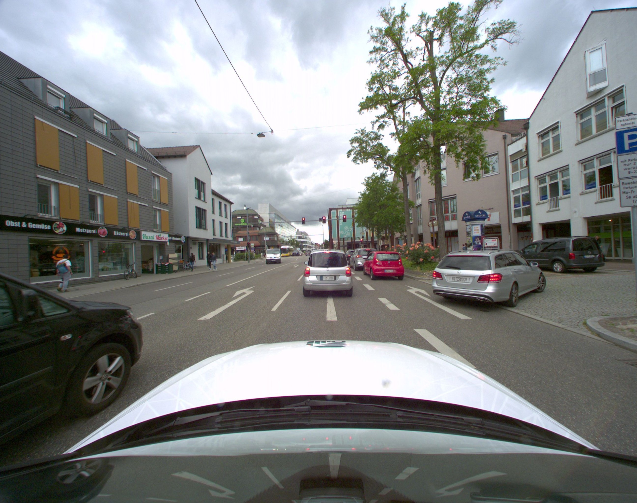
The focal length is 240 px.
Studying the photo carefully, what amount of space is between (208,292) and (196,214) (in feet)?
67.7

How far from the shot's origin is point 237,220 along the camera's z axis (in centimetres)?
7963

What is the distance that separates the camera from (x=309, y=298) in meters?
7.64

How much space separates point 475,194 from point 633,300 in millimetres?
22301

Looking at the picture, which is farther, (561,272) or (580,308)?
(561,272)

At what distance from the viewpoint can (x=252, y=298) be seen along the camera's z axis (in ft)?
25.3

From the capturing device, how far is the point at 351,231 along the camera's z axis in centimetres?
6576

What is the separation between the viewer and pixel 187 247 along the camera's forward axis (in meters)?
28.8

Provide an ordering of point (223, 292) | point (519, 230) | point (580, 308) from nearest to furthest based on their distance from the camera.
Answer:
point (580, 308)
point (223, 292)
point (519, 230)

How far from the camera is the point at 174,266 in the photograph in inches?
845

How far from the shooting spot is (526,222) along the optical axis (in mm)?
24136

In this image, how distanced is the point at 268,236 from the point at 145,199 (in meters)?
55.4

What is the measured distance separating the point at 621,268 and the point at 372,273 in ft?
42.1

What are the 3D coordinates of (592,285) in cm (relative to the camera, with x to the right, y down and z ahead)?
(1008, 130, 891)

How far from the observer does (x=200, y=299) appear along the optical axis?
24.7ft

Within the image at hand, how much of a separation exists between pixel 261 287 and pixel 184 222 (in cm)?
1887

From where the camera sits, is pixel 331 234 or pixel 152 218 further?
pixel 331 234

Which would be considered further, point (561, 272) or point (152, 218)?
point (152, 218)

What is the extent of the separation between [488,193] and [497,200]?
1178 millimetres

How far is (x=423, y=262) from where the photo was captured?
15359 mm

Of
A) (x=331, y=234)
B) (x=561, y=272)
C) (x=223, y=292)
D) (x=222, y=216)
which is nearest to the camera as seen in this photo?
(x=223, y=292)

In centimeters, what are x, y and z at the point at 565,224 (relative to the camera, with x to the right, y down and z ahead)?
(2353, -248, 2313)

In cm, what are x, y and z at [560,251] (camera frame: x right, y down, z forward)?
(1234, 5, 1237)
